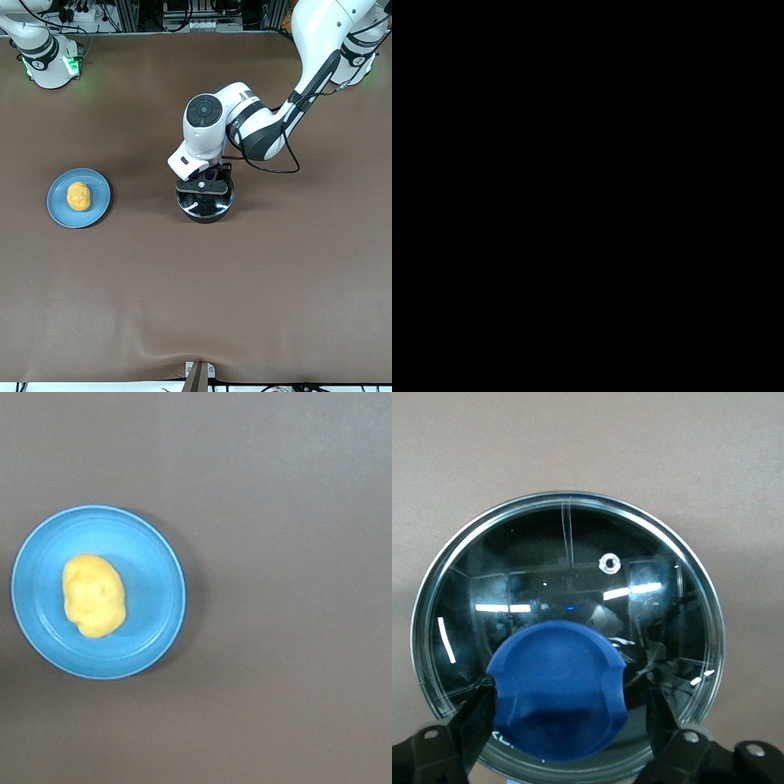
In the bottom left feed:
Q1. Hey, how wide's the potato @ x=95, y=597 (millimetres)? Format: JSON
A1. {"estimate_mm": 65}

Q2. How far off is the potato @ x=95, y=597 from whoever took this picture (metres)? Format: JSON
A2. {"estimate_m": 0.596}

